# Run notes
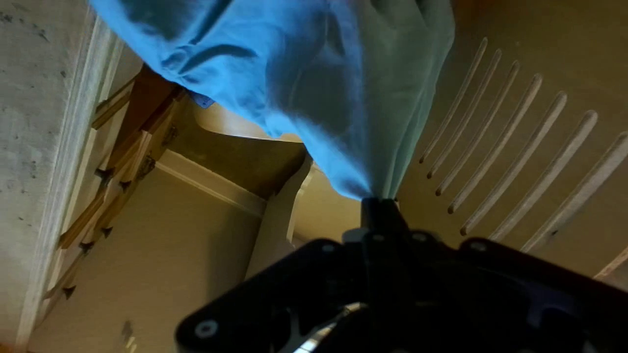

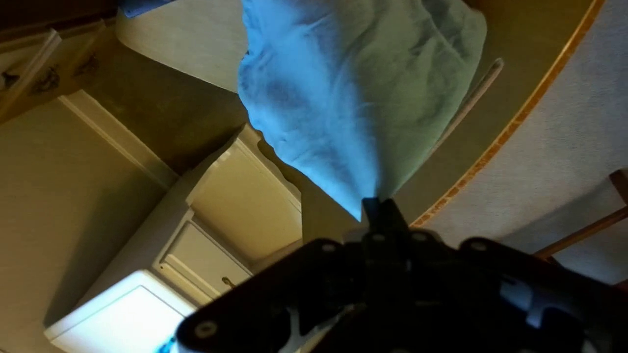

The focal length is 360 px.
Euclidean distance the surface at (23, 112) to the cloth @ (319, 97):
100 cm
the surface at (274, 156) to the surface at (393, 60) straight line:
105 cm
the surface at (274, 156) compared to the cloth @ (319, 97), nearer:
the cloth @ (319, 97)
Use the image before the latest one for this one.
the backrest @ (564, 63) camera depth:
35 cm
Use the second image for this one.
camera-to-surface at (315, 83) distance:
17 cm
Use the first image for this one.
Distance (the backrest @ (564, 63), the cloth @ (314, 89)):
31 cm
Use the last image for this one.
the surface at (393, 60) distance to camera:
17 cm
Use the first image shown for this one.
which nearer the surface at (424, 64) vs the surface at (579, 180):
the surface at (424, 64)
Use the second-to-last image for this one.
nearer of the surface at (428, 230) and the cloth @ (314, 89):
the cloth @ (314, 89)
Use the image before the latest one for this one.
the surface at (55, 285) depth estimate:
61 cm
